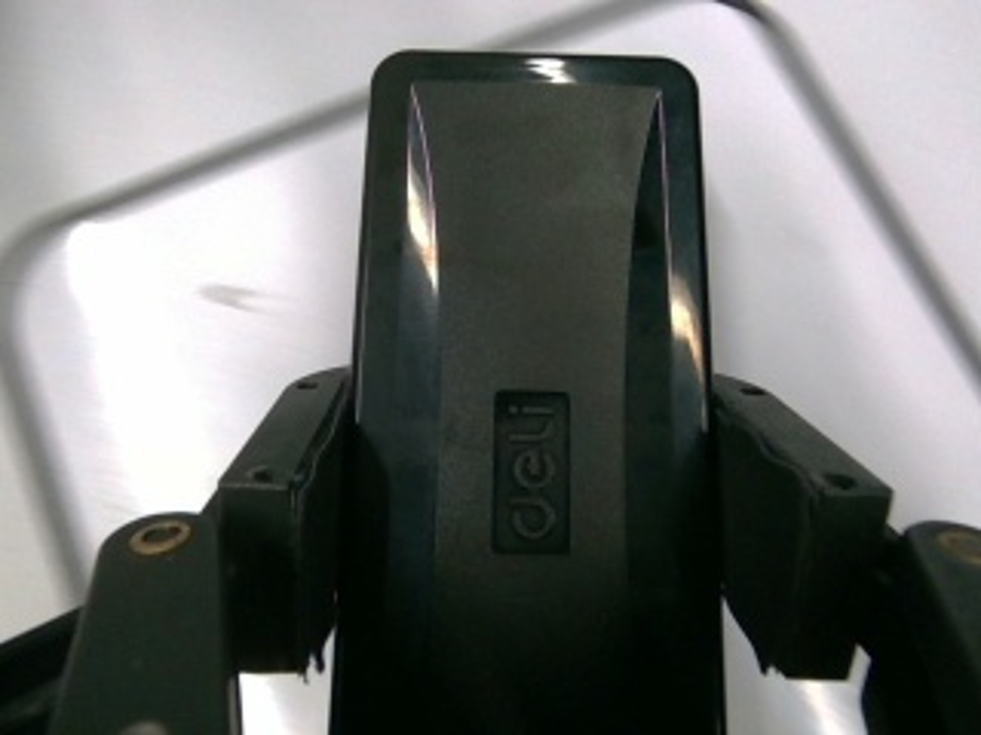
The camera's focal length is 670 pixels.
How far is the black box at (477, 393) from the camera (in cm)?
8.2
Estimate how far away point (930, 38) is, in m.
0.136
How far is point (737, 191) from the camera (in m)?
0.126
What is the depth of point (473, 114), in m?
0.086
